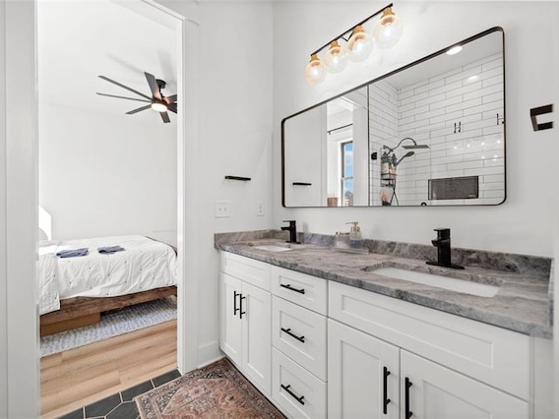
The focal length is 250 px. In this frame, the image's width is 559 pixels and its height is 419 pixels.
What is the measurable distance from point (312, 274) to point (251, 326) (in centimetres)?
66

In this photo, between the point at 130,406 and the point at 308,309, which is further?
the point at 130,406

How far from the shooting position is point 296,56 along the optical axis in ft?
6.78

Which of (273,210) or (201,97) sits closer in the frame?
(201,97)

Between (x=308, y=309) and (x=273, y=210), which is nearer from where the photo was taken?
(x=308, y=309)

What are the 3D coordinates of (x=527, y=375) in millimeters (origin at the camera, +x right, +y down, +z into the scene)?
(591, 395, 603)

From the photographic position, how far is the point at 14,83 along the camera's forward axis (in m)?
1.16

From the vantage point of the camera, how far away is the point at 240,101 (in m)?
2.07

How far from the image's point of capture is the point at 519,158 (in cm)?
104

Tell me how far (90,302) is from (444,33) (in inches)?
132

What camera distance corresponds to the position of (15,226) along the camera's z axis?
1.16 metres

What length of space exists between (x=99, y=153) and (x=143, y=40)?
114 inches

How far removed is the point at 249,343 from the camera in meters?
1.57

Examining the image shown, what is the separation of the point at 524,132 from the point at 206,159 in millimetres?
1742

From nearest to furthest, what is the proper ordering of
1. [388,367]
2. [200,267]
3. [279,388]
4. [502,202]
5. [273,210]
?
1. [388,367]
2. [502,202]
3. [279,388]
4. [200,267]
5. [273,210]

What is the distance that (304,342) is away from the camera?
1.19 meters

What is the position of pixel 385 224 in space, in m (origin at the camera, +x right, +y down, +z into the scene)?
(0.63, 0.09, 1.51)

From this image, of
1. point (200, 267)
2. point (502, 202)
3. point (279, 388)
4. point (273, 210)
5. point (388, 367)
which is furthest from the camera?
point (273, 210)

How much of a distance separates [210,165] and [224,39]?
100 cm

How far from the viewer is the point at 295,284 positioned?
1.25 m

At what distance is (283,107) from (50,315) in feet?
8.96

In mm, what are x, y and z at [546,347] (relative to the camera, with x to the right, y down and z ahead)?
(611, 316, 579)

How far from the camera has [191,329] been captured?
1764 millimetres
